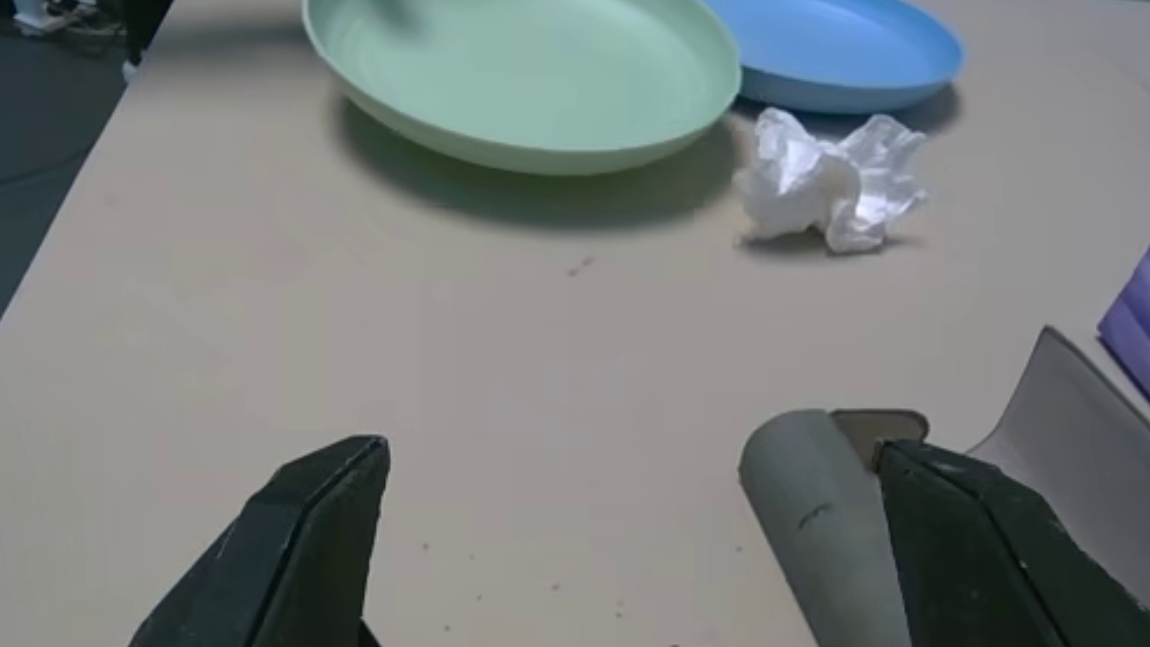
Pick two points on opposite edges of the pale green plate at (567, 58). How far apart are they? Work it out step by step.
Physical size: about 18.4 cm
Opposite edges: (304, 14), (737, 87)
Apparent size = sqrt((737 - 304)^2 + (87 - 14)^2) = 439 px
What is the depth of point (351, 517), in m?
0.105
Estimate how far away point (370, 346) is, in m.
0.274
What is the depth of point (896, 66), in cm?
49.9
